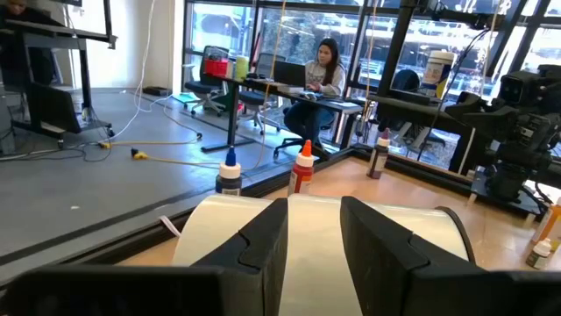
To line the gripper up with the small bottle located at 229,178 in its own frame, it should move 8.1 cm to the left and 9.2 cm down.
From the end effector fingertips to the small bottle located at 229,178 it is 27.1 cm.
